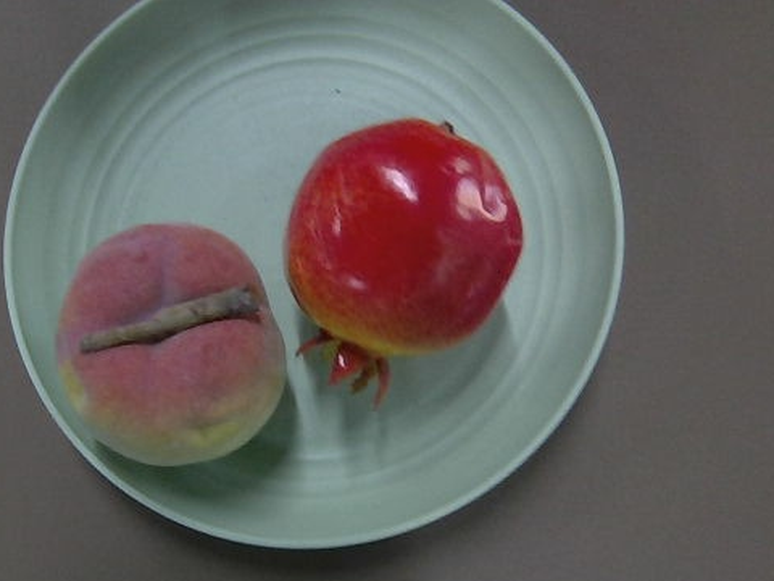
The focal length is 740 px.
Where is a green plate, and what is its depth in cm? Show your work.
Location: (195, 112)
Edge pixels: (5, 273), (620, 273)
Apparent span = 620 - 5 = 615 px
Real span ≈ 22.3 cm
Distance from the camera = focal length × real span / apparent span = 740 × 22.3 / 615 = 26.8 cm
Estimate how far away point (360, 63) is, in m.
0.292
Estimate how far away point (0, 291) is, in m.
0.303
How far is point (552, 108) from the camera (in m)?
0.274
